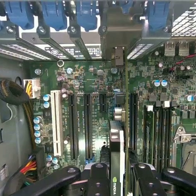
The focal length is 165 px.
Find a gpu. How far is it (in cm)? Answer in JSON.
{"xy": [117, 146], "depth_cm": 13.6}
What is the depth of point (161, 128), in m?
0.228
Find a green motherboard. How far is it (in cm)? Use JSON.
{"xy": [184, 92], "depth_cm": 22.5}
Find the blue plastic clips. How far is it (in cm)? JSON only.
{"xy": [55, 12], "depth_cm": 9.1}
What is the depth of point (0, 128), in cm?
16.5
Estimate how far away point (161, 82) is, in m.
0.217
